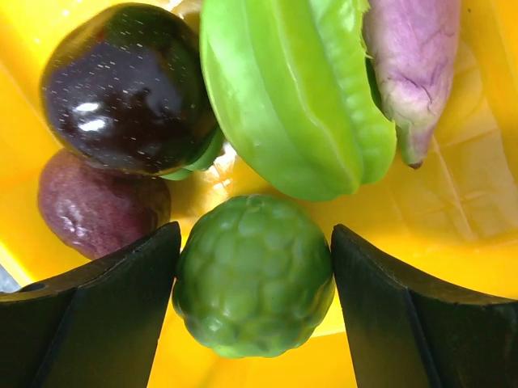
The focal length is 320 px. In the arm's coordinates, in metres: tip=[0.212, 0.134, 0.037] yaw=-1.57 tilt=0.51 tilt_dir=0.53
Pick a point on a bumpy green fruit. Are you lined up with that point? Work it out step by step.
Bumpy green fruit: pixel (254, 288)
Spot straight below the gripper: (253, 231)
Error right in the image ~ 0.012 m
Error up in the image ~ 0.000 m
Image right, in the arm's axes = (cos(yaw), sin(yaw)) = (cos(-1.57), sin(-1.57)) = (0.001, -1.000)
Image up, in the arm's axes = (-sin(yaw), cos(yaw)) = (1.000, 0.001)
Move = error right * image right + error up * image up = 0.012 * (0.001, -1.000) + 0.000 * (1.000, 0.001) = (0.000, -0.012) m
New position = tip + move = (0.212, 0.134) + (0.000, -0.012) = (0.212, 0.122) m
Length of the move = sqrt(0.000**2 + (-0.012)**2) = 0.012 m
Lined up (within 0.02 m)? 0.012 < 0.02, so yes
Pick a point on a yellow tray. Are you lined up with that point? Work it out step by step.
Yellow tray: pixel (445, 217)
Spot straight below the gripper: (253, 231)
Error right in the image ~ 0.087 m
Error up in the image ~ 0.004 m
Image right, in the arm's axes = (cos(yaw), sin(yaw)) = (cos(-1.57), sin(-1.57)) = (0.001, -1.000)
Image up, in the arm's axes = (-sin(yaw), cos(yaw)) = (1.000, 0.001)
Move = error right * image right + error up * image up = 0.087 * (0.001, -1.000) + 0.004 * (1.000, 0.001) = (0.004, -0.087) m
New position = tip + move = (0.212, 0.134) + (0.004, -0.087) = (0.216, 0.047) m
Length of the move = sqrt(0.004**2 + (-0.087)**2) = 0.087 m
Lined up (within 0.02 m)? 0.087 >= 0.02, so no
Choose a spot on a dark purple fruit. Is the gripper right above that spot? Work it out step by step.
Dark purple fruit: pixel (99, 210)
Spot straight below the gripper: (253, 231)
Error right in the image ~ -0.063 m
Error up in the image ~ 0.014 m
Image right, in the arm's axes = (cos(yaw), sin(yaw)) = (cos(-1.57), sin(-1.57)) = (0.001, -1.000)
Image up, in the arm's axes = (-sin(yaw), cos(yaw)) = (1.000, 0.001)
Move = error right * image right + error up * image up = -0.063 * (0.001, -1.000) + 0.014 * (1.000, 0.001) = (0.014, 0.063) m
New position = tip + move = (0.212, 0.134) + (0.014, 0.063) = (0.226, 0.197) m
Length of the move = sqrt(0.014**2 + 0.063**2) = 0.065 m
Lined up (within 0.02 m)? 0.065 >= 0.02, so no
